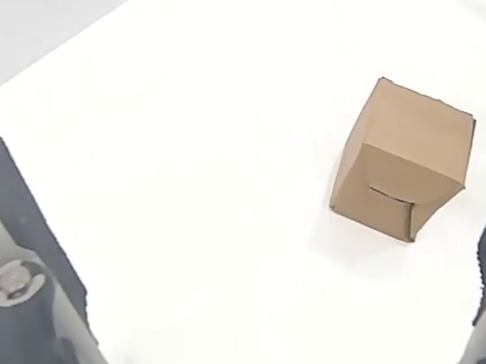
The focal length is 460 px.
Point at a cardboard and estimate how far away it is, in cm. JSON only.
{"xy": [406, 150], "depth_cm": 32.2}
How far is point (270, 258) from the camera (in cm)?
34.6
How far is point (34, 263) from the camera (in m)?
0.079
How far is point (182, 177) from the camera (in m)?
0.370
